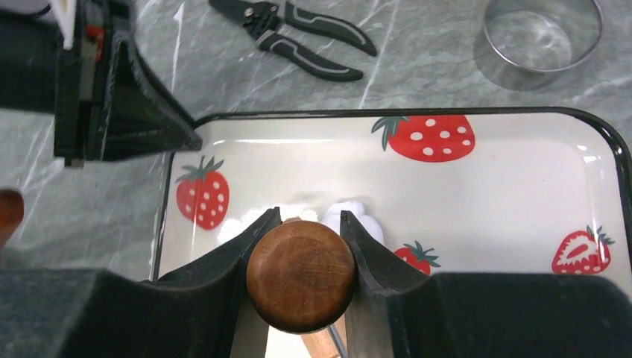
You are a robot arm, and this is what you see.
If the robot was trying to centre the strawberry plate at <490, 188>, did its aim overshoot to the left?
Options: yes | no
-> yes
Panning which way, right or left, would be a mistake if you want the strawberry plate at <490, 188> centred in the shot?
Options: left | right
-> left
